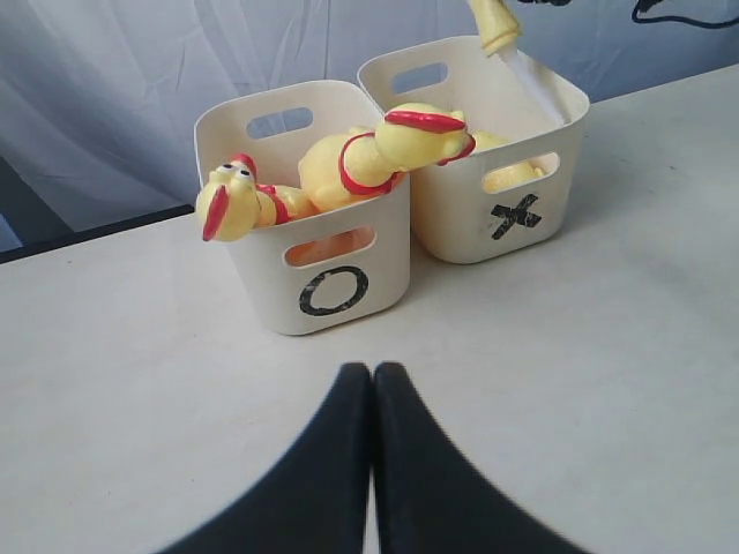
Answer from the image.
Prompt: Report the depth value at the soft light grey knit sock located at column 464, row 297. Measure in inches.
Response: Not in the image

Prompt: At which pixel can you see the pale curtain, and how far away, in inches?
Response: column 140, row 69, 29.6 inches

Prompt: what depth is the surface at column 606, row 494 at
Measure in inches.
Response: 15.8 inches

